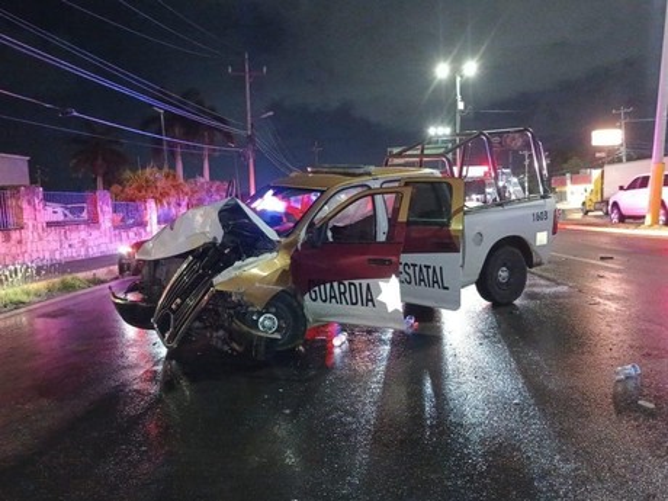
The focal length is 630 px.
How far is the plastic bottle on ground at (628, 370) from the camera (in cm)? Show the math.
Edges: (615, 373), (640, 369)
Physical size ≈ 23.0 cm
Apparent size = sqrt((640 - 615)^2 + (373 - 369)^2) = 25 px
Distance from the camera = focal length * physical size / apparent size = 630 * 23.0 / 25 = 579.6 cm
